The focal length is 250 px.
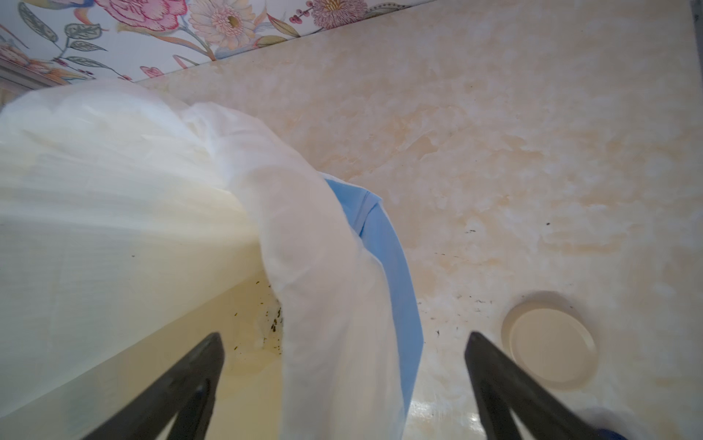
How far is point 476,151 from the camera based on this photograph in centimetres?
33.2

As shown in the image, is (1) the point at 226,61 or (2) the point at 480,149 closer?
(2) the point at 480,149

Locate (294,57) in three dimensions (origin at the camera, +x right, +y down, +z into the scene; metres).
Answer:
(-0.088, -0.259, 0.444)

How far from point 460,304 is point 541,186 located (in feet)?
0.556

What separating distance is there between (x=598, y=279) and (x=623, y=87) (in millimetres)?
212

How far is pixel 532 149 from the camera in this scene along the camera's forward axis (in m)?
0.311

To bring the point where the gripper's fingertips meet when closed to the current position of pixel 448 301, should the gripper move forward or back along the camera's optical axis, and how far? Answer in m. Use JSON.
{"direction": "forward", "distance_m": 0.228}

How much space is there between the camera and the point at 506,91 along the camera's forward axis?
0.327 m

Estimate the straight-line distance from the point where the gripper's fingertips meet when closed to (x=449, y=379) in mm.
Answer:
296

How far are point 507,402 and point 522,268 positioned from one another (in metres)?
0.284

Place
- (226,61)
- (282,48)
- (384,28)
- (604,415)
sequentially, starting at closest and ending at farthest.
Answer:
(604,415), (384,28), (282,48), (226,61)

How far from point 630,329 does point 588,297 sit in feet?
0.143

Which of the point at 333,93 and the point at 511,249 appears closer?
the point at 511,249

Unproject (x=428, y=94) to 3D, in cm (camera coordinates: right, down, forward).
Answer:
(12.4, -16.0, 36.0)

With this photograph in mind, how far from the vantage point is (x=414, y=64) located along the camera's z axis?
37.1 centimetres

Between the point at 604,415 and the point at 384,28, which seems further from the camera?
the point at 384,28

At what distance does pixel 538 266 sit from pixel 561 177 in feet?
0.342

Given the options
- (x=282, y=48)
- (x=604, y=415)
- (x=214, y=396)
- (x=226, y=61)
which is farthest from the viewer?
(x=226, y=61)

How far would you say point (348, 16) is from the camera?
401mm

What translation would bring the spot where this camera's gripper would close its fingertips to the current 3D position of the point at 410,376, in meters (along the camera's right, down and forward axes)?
(0.040, 0.043, 0.053)

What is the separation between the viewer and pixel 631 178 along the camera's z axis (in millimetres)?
277

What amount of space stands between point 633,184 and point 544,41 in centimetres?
19.3

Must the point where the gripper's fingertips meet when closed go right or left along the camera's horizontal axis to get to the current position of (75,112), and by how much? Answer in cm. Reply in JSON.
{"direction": "left", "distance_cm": 10.8}

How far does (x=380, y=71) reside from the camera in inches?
15.29

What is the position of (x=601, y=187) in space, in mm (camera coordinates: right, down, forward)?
(300, -25, 285)

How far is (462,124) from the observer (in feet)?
1.118

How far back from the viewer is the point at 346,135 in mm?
396
